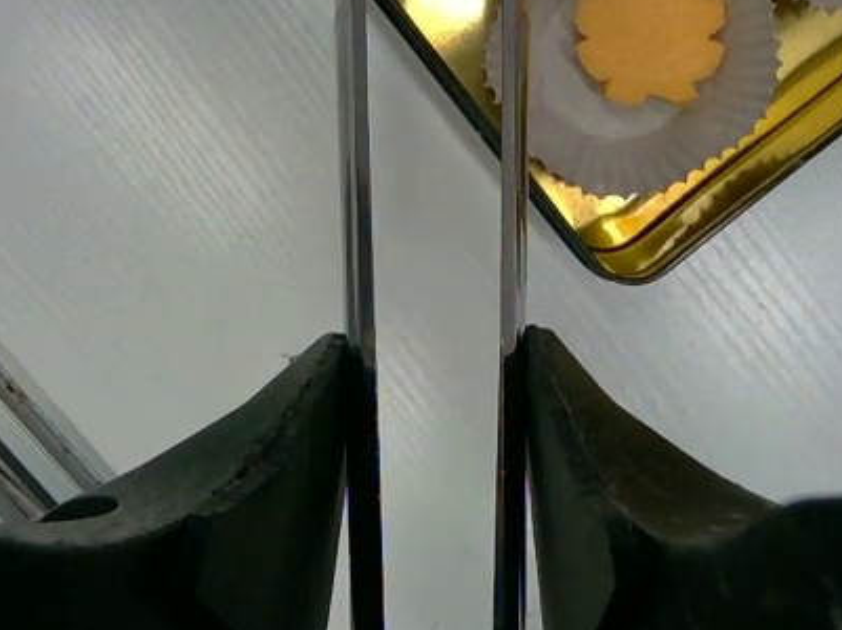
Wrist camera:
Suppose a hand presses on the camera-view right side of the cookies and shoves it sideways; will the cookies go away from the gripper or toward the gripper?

toward the gripper

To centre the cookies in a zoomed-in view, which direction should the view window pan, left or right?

right

